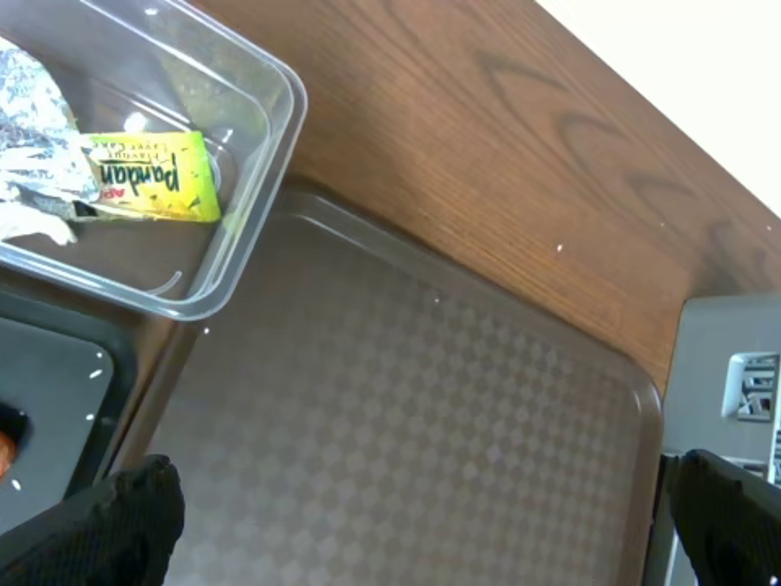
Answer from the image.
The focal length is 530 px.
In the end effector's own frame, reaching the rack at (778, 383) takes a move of 29.3 cm right, 18.4 cm down and 28.5 cm forward.
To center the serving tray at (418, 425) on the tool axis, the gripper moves 0.3 cm left and 17.3 cm down.
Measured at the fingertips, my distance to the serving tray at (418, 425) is 28.0 cm.
